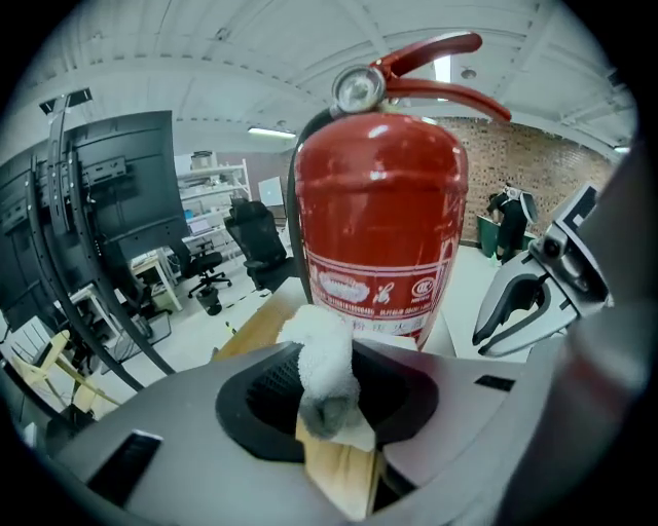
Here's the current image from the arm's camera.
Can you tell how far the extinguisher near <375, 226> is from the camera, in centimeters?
About 7.4 centimeters
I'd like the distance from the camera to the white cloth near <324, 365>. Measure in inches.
About 3.1 inches
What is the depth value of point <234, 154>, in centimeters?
About 304.0 centimeters
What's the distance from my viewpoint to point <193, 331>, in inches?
About 49.3 inches
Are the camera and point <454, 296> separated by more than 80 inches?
No
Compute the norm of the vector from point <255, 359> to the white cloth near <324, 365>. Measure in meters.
About 0.039 meters
